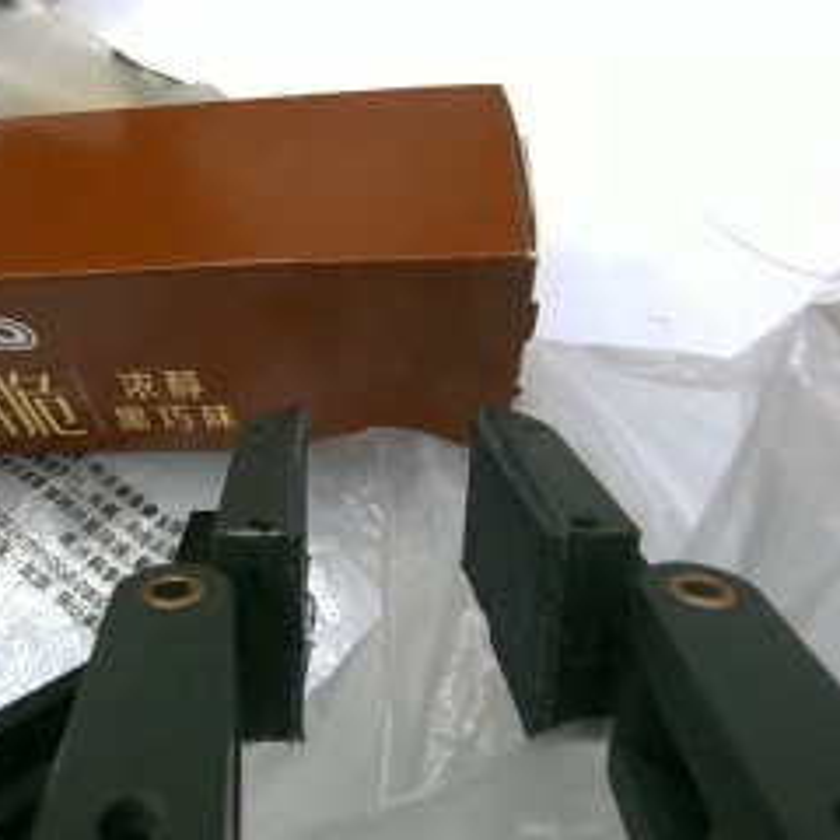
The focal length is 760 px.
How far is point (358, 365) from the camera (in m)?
0.135
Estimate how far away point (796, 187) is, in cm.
21.7
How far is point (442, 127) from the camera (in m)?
0.132
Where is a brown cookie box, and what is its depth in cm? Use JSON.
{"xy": [57, 264], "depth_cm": 10.9}
